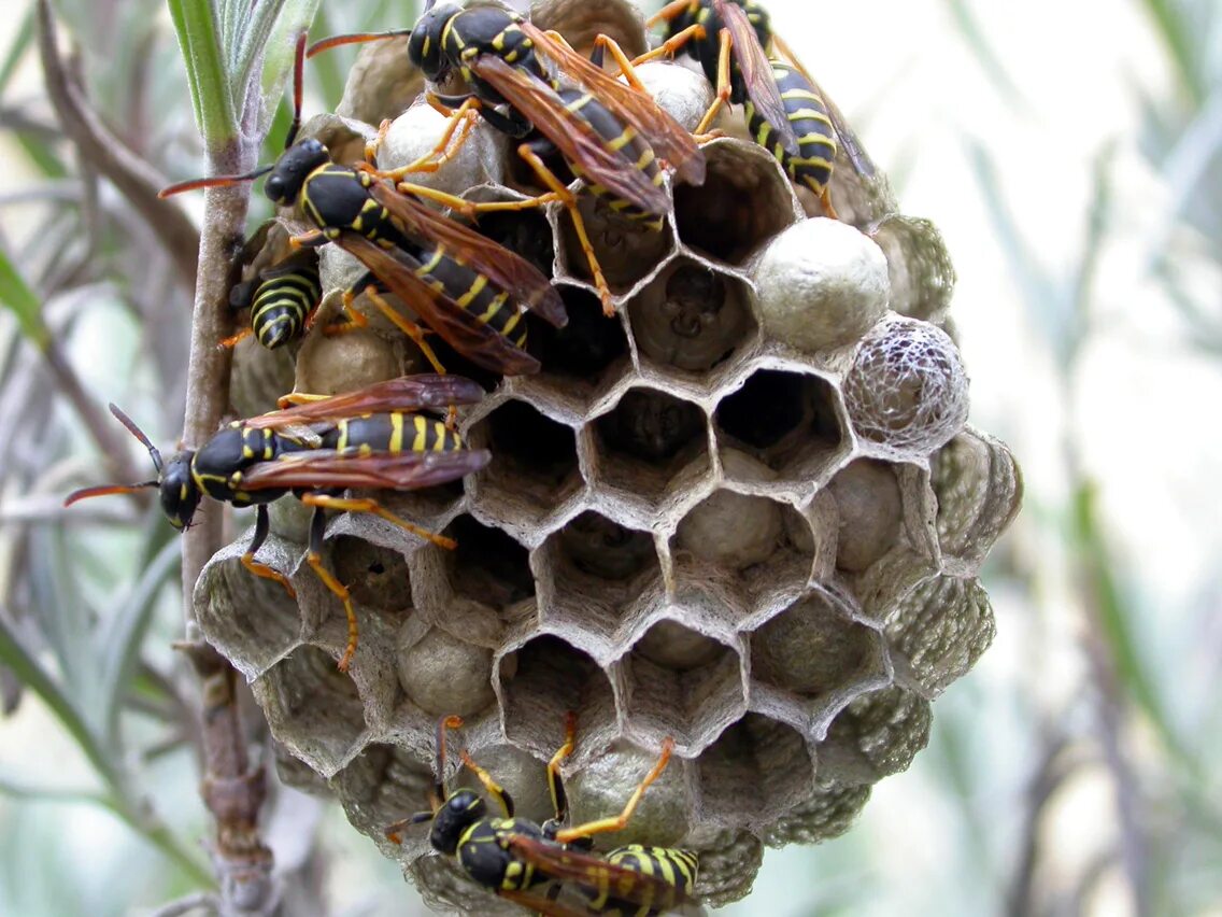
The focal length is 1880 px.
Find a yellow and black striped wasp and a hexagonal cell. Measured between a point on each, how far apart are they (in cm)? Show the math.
Yellow and black striped wasp: at (316, 464), depth ~ 7.3 cm
Hexagonal cell: at (974, 494), depth ~ 7.7 cm
Offset across the image ~ 2.6 cm
Depth offset = 7.7 - 7.3 = 0.4 cm
Distance = sqrt(offset across the image**2 + depth offset**2) = sqrt(2.6**2 + 0.4**2) = 2.6 cm
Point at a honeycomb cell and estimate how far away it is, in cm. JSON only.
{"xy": [784, 423], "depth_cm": 8.2}
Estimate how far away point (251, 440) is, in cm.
7.4
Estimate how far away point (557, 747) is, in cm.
7.7
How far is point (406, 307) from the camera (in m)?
0.08
